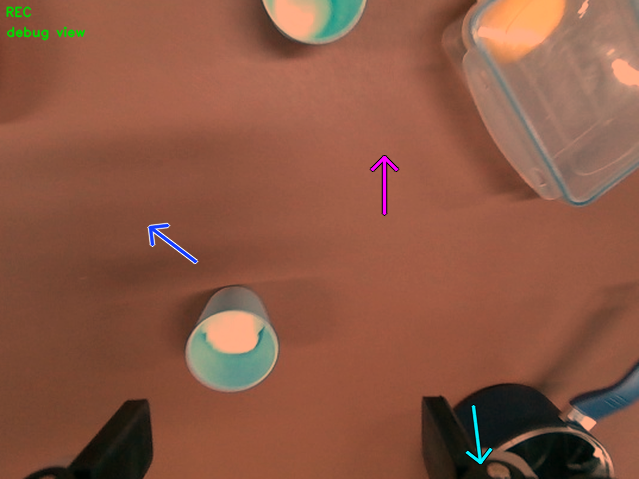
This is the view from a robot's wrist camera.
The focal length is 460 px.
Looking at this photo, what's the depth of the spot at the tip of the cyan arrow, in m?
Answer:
0.11
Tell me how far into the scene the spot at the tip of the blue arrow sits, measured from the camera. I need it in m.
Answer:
0.43
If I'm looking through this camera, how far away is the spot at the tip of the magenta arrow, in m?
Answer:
0.44
